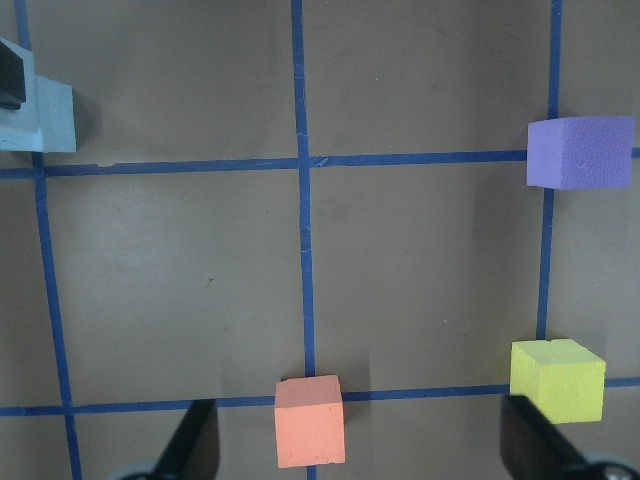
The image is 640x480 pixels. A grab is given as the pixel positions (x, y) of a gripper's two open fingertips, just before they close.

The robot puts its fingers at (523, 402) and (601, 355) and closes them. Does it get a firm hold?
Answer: Yes

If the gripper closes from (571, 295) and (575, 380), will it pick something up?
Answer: No

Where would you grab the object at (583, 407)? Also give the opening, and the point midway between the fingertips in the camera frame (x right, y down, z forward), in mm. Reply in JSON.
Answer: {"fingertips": [[548, 417], [562, 337]], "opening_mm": 83, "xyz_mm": [225, 133, 448]}

